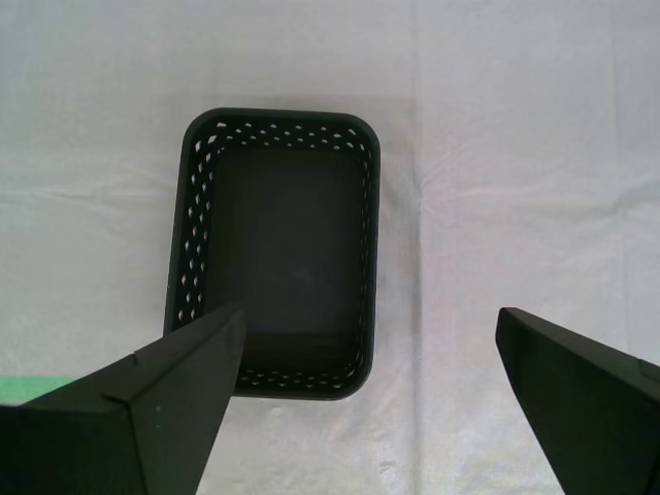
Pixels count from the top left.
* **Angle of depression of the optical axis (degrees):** 83
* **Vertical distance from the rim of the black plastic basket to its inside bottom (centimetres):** 5.4
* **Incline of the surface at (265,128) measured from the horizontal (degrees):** 86
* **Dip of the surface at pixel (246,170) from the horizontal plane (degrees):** 1
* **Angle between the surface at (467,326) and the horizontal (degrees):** 0
